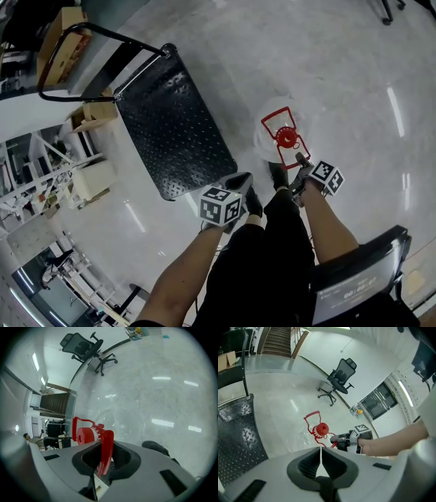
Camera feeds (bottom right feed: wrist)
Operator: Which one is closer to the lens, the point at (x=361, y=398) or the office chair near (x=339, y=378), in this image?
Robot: the office chair near (x=339, y=378)
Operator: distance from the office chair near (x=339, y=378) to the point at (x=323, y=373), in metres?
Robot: 1.453 m
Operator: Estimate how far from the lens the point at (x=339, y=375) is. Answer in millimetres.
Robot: 1388 mm
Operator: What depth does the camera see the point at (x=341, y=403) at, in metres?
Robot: 2.163 m
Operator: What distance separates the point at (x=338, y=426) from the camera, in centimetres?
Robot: 118.8 cm
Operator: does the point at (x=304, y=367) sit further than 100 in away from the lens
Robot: no
